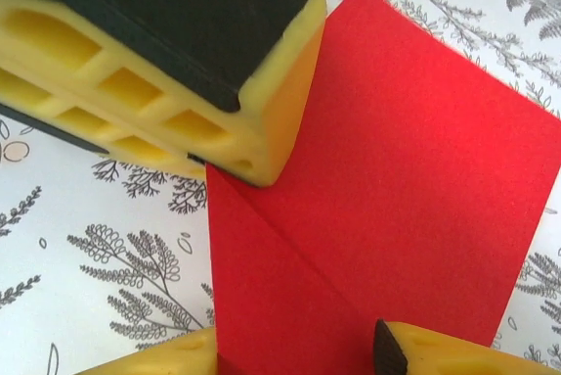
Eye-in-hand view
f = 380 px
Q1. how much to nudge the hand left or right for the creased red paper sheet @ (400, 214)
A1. 3.1 centimeters right

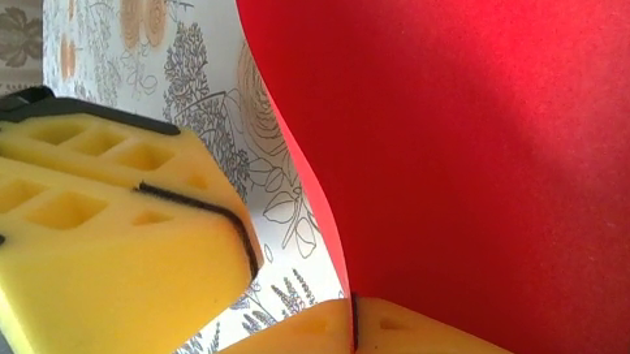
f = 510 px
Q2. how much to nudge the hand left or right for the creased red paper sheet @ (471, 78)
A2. 1.7 centimeters right

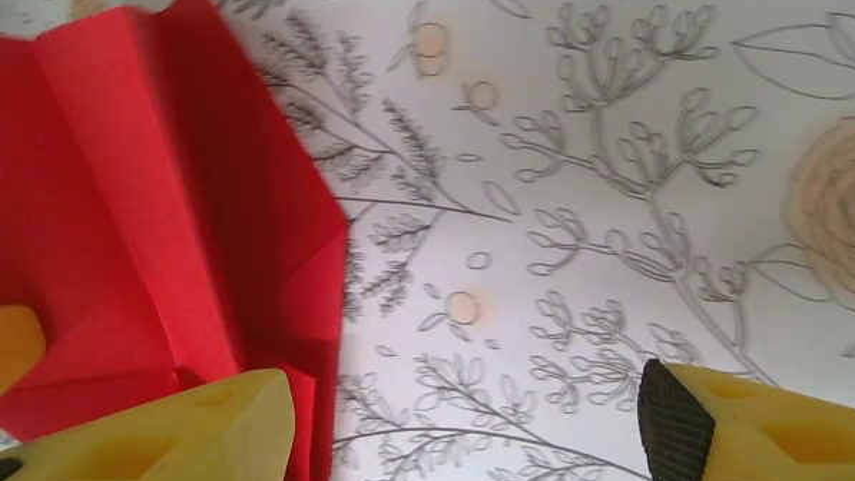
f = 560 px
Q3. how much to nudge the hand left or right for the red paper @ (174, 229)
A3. 8.3 centimeters left

